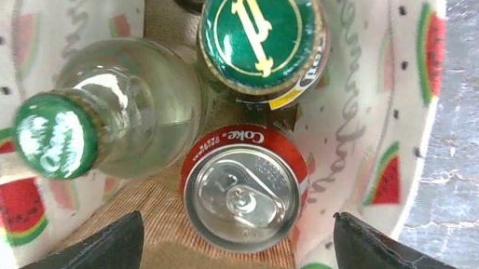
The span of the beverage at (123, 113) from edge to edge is 5.6 cm.
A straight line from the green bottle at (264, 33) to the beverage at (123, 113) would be 7.3 cm long.
